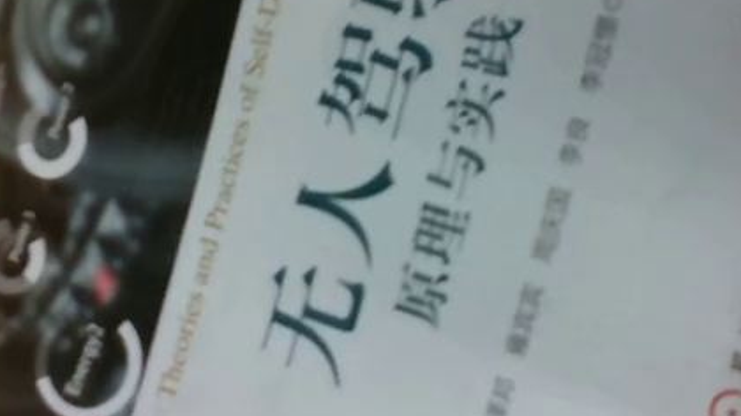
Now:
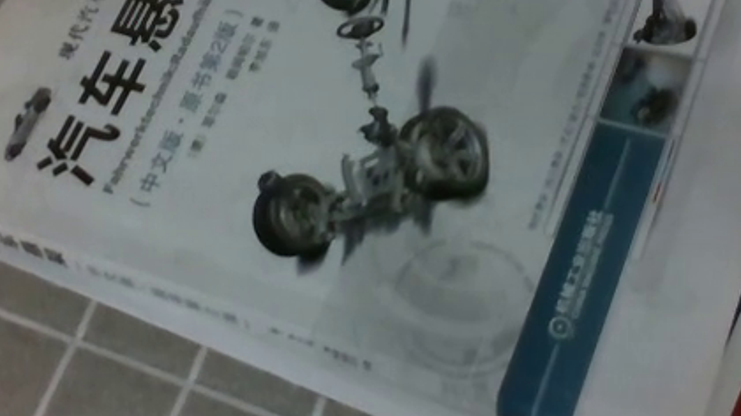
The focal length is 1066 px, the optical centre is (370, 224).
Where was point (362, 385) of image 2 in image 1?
out of view
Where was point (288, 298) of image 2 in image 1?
out of view
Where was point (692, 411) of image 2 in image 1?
out of view
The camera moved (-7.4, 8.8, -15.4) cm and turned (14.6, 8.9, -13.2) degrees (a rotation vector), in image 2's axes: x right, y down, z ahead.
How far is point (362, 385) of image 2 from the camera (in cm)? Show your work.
Same point in image 1: out of view, so can't triangulate
Estimated depth ≈ 31.5 cm
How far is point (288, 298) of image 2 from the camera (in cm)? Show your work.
Same point in image 1: out of view, so can't triangulate
Estimated depth ≈ 31.8 cm
